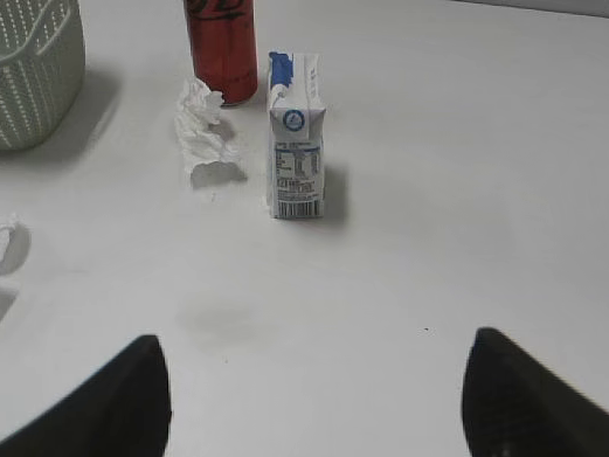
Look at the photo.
### Swiping the tissue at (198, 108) away from the gripper: left or right, from the camera's view?
A: right
B: left
B: left

### To measure how far the tissue is from the gripper, holding the tape's zero end at the tissue, which way would the tape run as seen from the camera, left or right?
A: right
B: left
A: right

